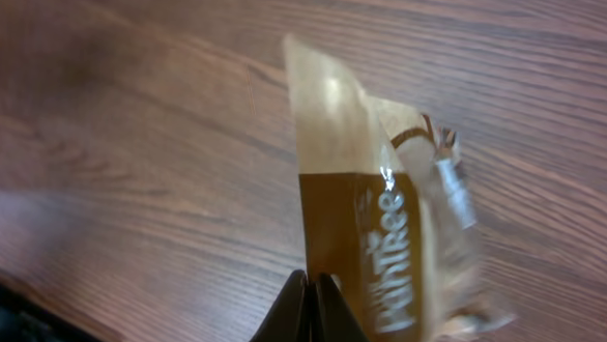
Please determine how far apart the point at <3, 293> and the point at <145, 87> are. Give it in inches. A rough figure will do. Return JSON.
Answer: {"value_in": 13}
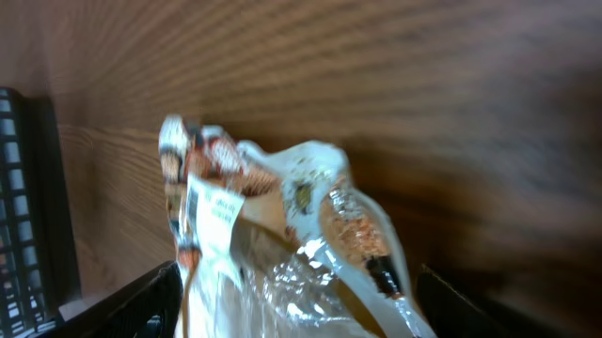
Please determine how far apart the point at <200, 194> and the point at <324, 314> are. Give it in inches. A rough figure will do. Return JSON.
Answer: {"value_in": 3}
